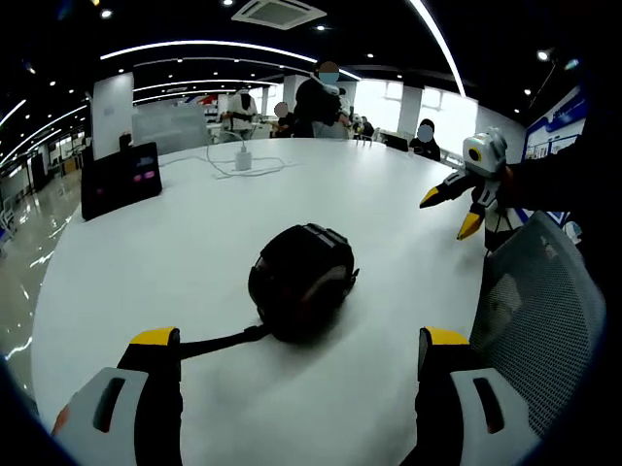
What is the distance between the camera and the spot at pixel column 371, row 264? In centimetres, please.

The camera is 26 cm from the spot at pixel column 371, row 264.

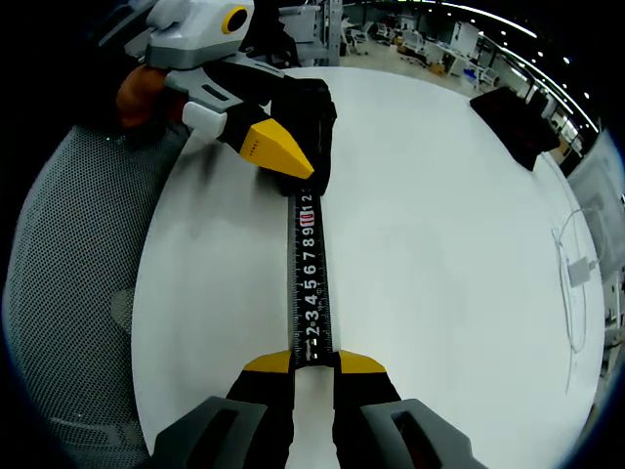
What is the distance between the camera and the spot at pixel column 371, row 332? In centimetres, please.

The camera is 13 cm from the spot at pixel column 371, row 332.

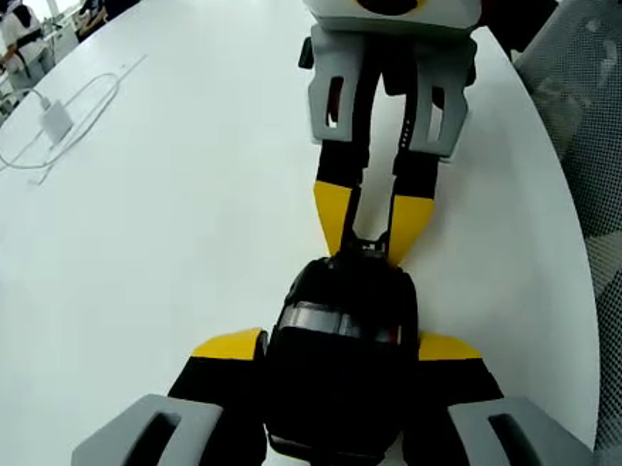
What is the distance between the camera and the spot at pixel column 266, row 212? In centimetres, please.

The camera is 21 cm from the spot at pixel column 266, row 212.

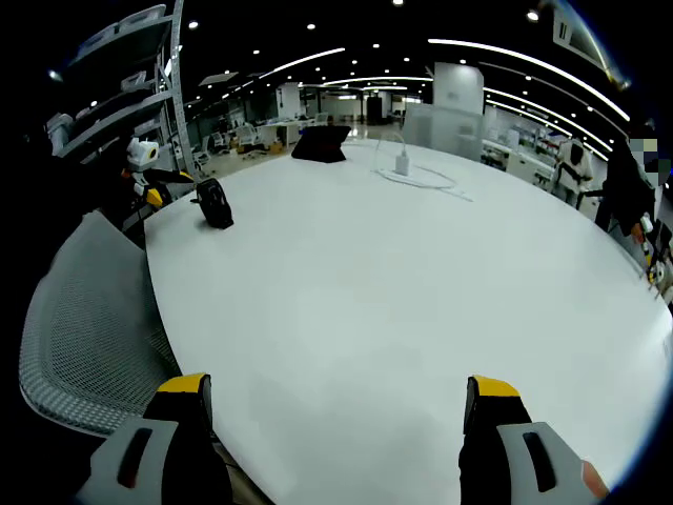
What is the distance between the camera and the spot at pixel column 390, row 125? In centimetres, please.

The camera is 449 cm from the spot at pixel column 390, row 125.

